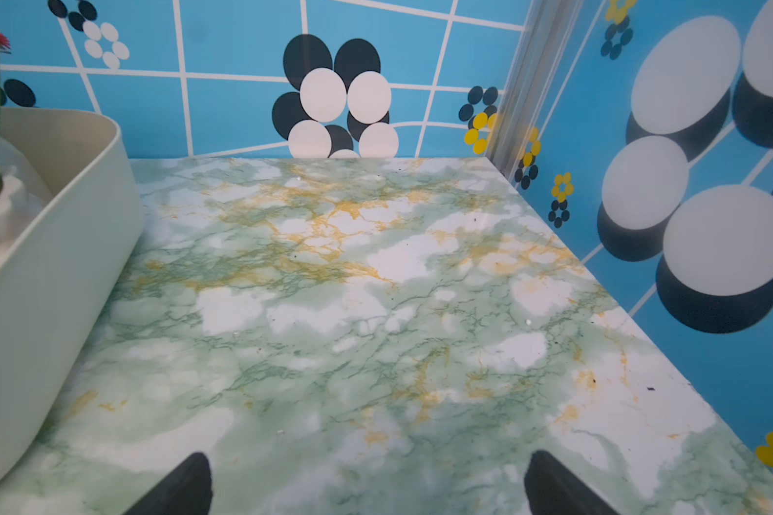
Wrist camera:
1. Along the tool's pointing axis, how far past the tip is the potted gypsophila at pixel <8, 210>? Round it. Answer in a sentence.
Along the gripper's pointing direction, the potted gypsophila at pixel <8, 210> lies ahead of the fingertips by 3 in.
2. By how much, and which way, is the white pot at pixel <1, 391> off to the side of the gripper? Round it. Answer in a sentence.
The side-to-side move that centers the gripper on the white pot at pixel <1, 391> is 6 in to the left.
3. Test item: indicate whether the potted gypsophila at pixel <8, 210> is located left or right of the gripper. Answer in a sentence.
To reach the potted gypsophila at pixel <8, 210>, the hand has to go left.
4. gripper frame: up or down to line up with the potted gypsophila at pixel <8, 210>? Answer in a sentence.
In the end effector's frame, pointing straight at the potted gypsophila at pixel <8, 210> requires the gripper to move up.
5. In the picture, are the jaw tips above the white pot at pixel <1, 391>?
No.
